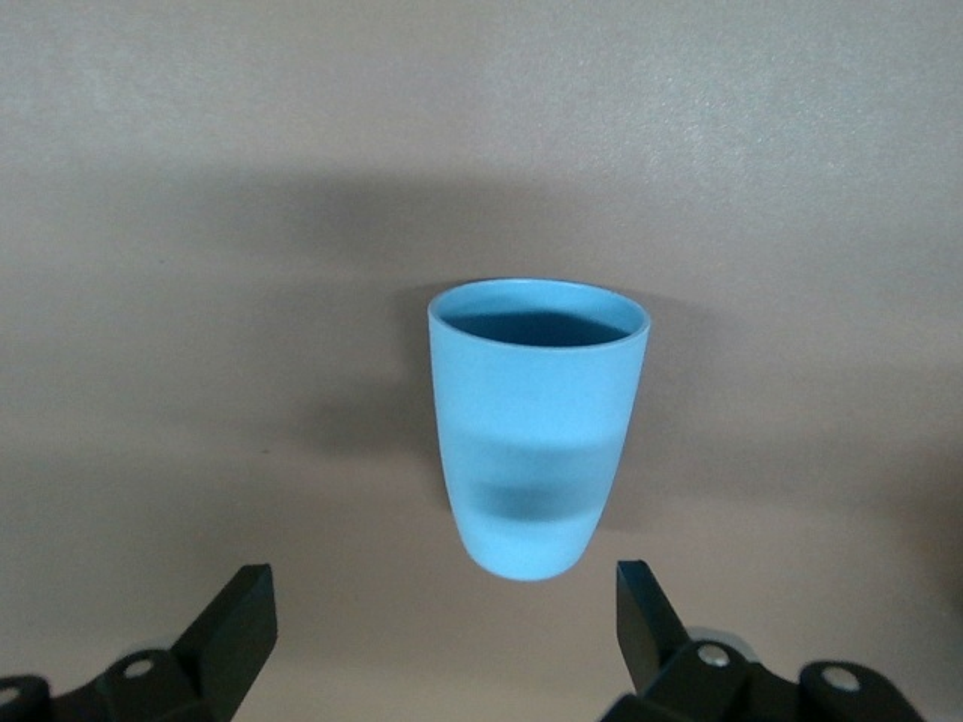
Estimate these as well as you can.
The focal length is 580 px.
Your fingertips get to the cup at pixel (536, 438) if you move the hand 2.9 centimeters to the right, 2.8 centimeters up and 4.6 centimeters forward.
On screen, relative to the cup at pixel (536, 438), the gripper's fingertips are lower.
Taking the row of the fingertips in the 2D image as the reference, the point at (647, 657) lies below it.
